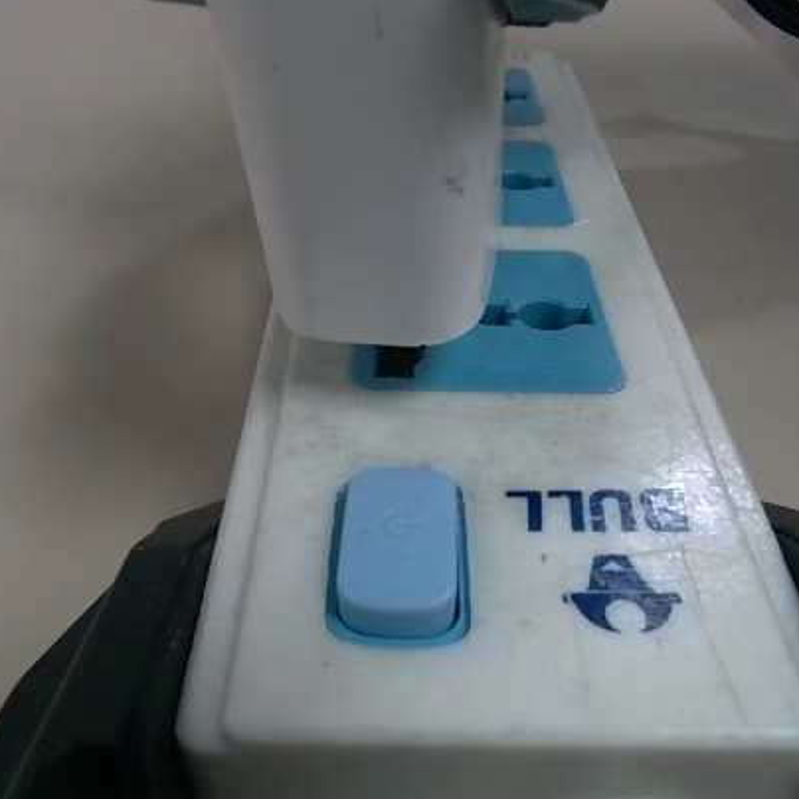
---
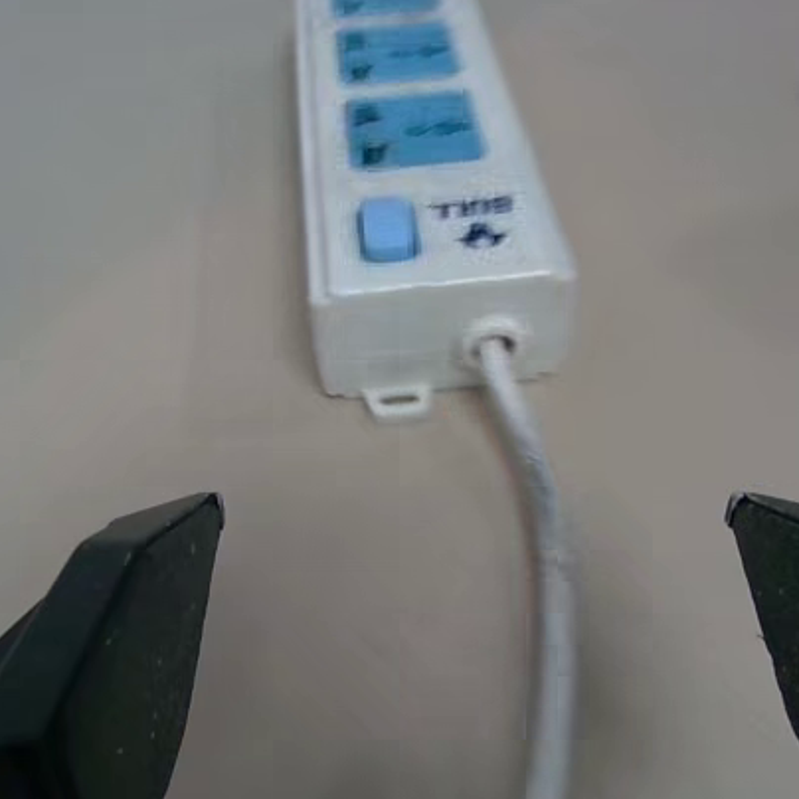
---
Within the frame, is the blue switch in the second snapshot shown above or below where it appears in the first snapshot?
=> Above
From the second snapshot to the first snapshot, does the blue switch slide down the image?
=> Yes
